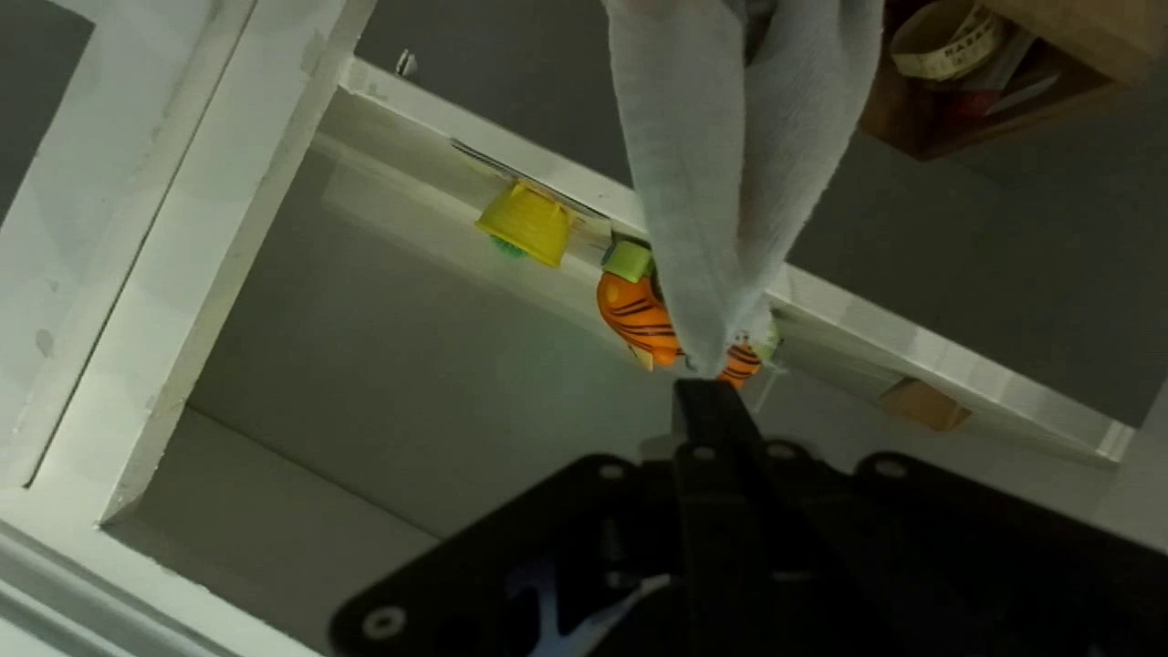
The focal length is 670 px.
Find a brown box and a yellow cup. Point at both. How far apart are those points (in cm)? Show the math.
Brown box: at (1087, 42), depth ≈ 32.8 cm
Yellow cup: at (526, 223), depth ≈ 39.0 cm
Difference across the image ≈ 29.1 cm
Depth difference = 39.0 - 32.8 = 6.2 cm
Straight-line distance = √(difference across the image² + depth difference²) = √(29.1² + 6.2²) = 29.8 cm
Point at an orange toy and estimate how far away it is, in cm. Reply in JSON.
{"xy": [630, 305], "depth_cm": 39.1}
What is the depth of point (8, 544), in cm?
36.3
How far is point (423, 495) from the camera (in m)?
0.76
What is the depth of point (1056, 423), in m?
0.36
